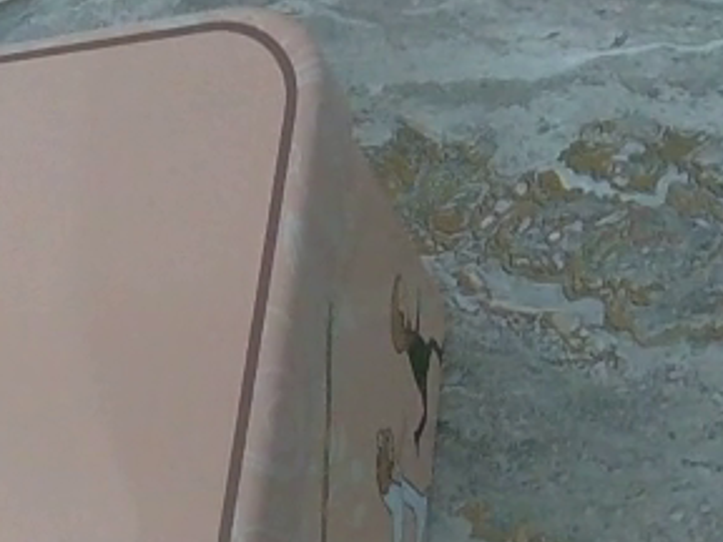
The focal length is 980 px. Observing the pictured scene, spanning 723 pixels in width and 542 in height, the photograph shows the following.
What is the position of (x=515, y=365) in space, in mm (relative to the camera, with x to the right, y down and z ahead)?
(29, 18, 192)

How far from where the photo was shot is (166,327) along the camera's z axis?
0.374ft

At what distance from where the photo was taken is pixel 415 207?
21.3 cm

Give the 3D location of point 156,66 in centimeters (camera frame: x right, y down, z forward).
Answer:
(-2.7, -2.7, 13.2)

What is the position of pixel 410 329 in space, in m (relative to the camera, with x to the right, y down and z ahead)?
(0.007, 0.010, 0.159)

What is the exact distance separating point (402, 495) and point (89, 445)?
6.1 centimetres

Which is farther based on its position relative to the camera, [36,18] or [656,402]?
[36,18]

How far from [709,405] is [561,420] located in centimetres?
2.5

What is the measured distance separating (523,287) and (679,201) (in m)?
0.032

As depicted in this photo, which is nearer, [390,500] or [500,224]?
[390,500]

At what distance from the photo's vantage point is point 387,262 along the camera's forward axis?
0.146m

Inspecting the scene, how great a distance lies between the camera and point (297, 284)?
0.113 meters

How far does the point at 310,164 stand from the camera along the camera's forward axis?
119mm

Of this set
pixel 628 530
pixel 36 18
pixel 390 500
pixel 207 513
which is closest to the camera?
pixel 207 513

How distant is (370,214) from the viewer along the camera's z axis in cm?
13.8

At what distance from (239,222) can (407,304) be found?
46mm

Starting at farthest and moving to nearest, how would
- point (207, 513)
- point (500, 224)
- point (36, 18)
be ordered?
point (36, 18) > point (500, 224) > point (207, 513)

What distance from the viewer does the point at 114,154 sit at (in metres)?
0.128

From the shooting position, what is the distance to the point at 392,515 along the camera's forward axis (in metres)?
0.150

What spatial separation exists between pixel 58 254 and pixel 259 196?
1.10 inches

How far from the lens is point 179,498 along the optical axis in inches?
4.08

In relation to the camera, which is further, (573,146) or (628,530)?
(573,146)
